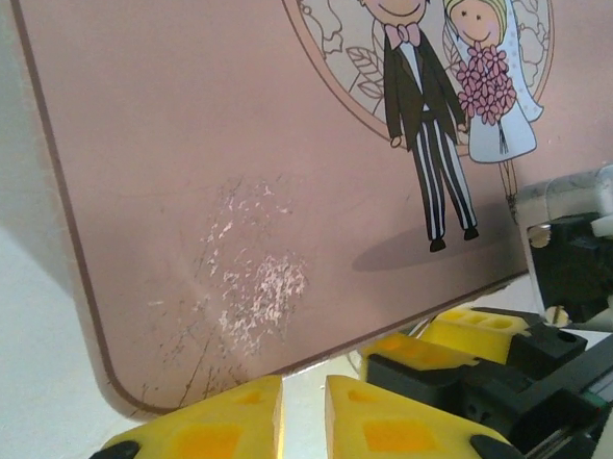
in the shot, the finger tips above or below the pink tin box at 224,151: below
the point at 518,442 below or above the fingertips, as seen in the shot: below
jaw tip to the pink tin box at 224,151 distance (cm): 6.1
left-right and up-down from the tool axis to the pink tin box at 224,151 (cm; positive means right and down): [-2.0, -4.9]
